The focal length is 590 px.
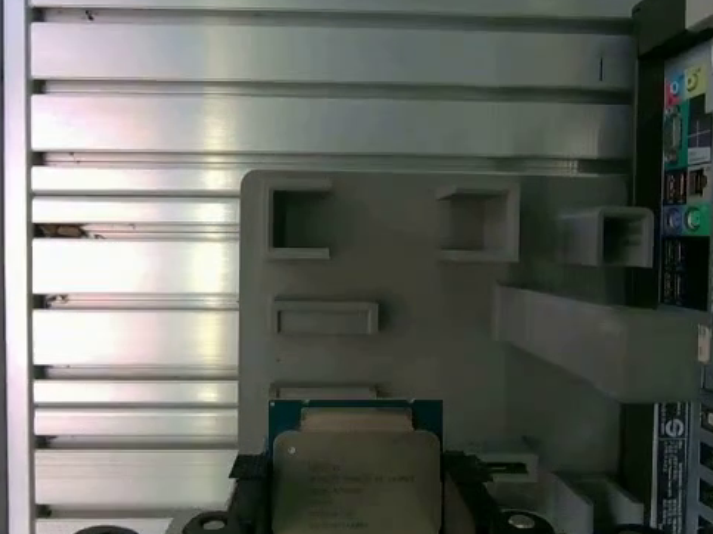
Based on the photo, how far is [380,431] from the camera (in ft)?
0.48

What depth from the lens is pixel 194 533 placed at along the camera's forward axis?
102 millimetres

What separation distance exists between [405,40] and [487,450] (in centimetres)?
22.9

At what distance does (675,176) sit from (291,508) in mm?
272

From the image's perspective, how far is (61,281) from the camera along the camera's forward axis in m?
0.31

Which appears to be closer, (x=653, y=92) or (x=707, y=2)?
(x=707, y=2)

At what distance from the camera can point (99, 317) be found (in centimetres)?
31.7

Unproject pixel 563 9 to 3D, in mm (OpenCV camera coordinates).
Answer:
(117, -146, 332)

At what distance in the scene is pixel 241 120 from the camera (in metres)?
0.32

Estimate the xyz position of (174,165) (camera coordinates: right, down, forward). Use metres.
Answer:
(-0.101, -0.056, 0.317)

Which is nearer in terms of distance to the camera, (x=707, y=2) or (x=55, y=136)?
(x=707, y=2)

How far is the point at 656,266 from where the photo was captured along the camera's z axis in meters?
0.33

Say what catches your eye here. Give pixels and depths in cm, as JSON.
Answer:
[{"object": "cpu", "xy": [356, 499], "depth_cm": 14.4}]

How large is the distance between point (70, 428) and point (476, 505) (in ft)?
0.90

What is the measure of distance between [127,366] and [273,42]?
0.20 m

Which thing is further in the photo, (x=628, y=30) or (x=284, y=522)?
(x=628, y=30)

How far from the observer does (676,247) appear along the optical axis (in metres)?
0.31

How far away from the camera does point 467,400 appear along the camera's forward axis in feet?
1.09
